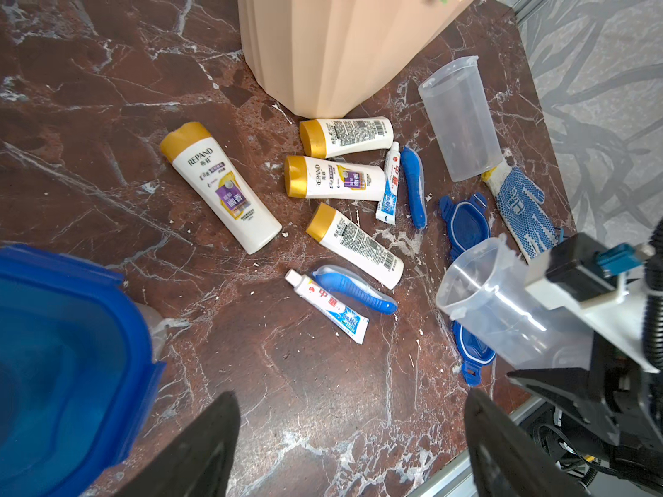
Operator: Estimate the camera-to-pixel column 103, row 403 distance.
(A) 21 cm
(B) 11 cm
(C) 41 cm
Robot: (B)
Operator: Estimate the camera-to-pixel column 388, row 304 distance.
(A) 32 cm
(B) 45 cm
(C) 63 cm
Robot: (A)
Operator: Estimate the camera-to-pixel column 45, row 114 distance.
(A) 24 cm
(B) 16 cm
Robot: (A)
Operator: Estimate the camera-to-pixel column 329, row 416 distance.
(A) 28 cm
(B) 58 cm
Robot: (A)
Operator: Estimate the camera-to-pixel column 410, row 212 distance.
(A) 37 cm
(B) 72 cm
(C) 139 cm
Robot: (A)
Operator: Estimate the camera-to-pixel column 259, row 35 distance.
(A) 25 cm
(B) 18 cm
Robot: (A)
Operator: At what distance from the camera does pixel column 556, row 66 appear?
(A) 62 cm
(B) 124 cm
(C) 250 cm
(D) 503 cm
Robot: (A)
